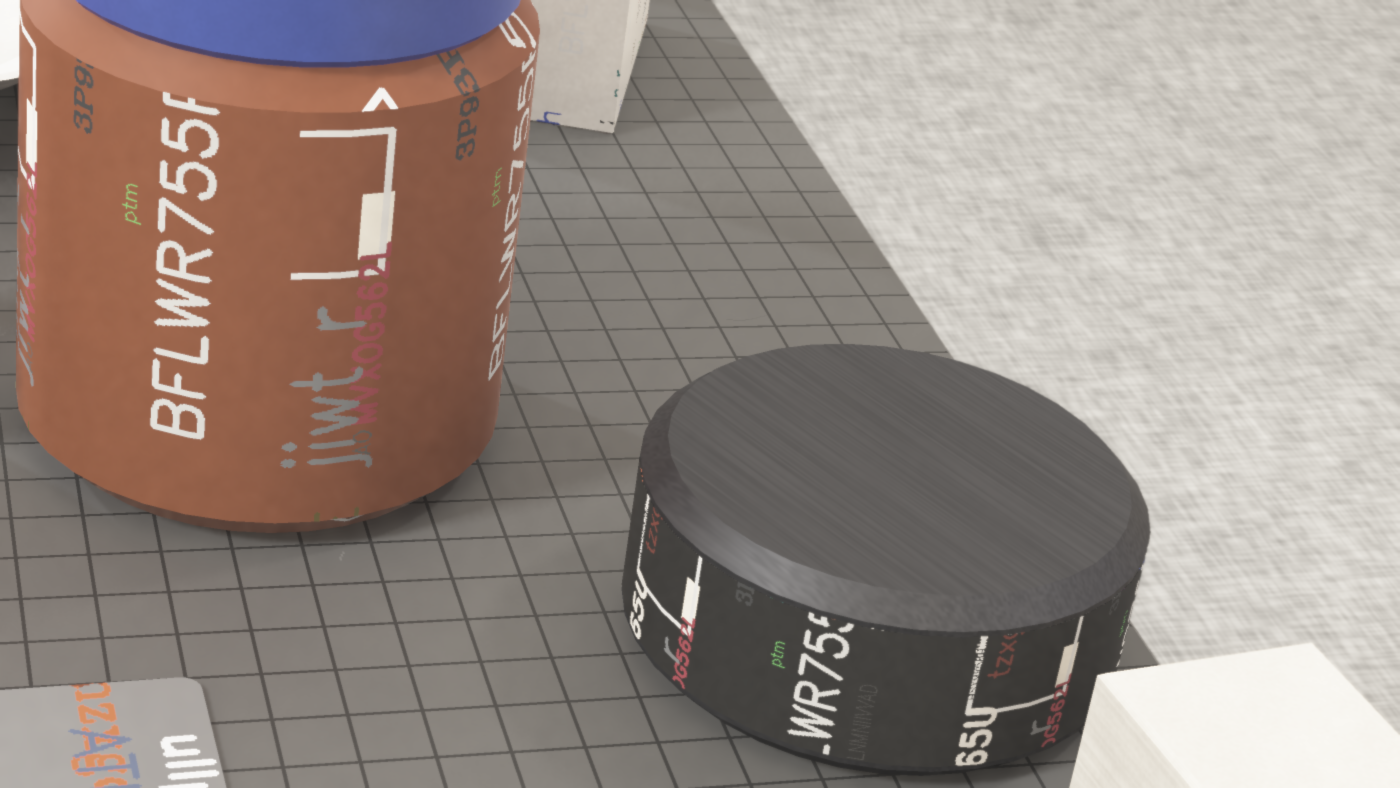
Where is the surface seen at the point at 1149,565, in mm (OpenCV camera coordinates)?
(335, 128, 2085)

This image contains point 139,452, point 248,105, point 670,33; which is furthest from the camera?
point 670,33

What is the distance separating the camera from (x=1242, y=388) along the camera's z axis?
7.688 ft

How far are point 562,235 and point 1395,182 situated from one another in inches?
89.84

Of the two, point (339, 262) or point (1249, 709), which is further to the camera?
point (339, 262)

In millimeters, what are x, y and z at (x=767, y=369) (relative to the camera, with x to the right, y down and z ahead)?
(12, -4, 481)

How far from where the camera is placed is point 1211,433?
227.0cm

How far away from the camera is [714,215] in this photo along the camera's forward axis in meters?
0.609

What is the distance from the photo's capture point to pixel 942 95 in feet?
9.156

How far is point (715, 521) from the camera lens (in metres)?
0.438

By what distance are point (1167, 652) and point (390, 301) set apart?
1589 mm

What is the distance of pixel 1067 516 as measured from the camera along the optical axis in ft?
1.485

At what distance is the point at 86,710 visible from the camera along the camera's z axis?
16.98 inches

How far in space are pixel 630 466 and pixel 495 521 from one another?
0.033 metres

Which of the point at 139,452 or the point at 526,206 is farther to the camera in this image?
the point at 526,206

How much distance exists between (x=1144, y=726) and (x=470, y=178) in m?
0.143

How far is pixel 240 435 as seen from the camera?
0.464 metres

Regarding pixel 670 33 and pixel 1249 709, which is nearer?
pixel 1249 709

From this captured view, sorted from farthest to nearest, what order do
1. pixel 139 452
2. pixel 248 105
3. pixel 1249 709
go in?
pixel 139 452
pixel 248 105
pixel 1249 709

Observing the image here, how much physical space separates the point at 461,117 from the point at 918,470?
94 mm

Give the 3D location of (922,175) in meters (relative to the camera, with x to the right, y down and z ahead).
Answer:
(0.208, -0.205, 2.623)

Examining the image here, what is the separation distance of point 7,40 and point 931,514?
0.282m

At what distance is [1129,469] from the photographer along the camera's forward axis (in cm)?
220.3
